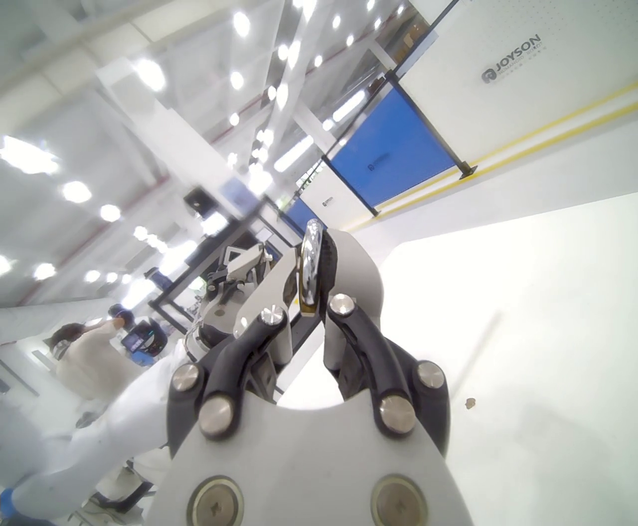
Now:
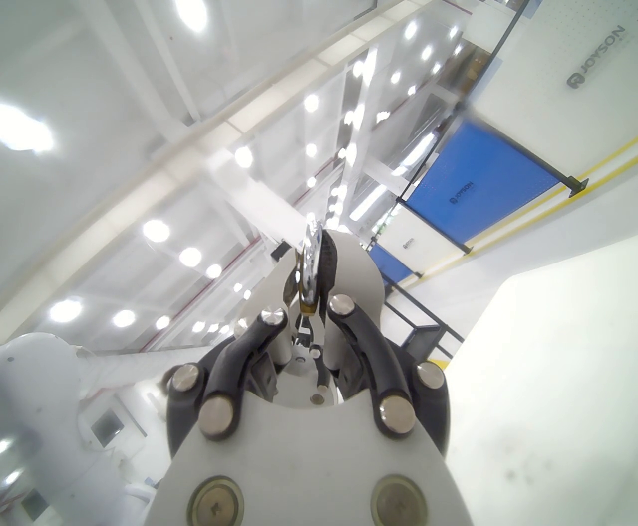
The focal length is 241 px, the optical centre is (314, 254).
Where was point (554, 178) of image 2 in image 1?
[451, 160]
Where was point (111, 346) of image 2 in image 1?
out of view
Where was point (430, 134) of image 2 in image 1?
[362, 92]
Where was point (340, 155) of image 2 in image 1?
[269, 94]
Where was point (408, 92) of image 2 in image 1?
[347, 42]
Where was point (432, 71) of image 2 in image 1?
[373, 25]
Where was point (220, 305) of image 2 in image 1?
[119, 252]
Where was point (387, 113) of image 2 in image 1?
[322, 59]
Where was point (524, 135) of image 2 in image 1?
[438, 116]
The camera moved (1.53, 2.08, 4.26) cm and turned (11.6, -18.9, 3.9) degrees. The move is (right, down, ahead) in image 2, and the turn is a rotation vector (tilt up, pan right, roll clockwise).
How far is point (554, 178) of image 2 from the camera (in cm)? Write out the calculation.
Match in image 1: (451, 160)
Lens distortion: too large to triangulate
Depth by eye ≈ 180.0 cm
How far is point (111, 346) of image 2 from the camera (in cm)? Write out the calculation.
Match in image 1: out of view, so can't triangulate
Depth by eye ≈ 407.6 cm
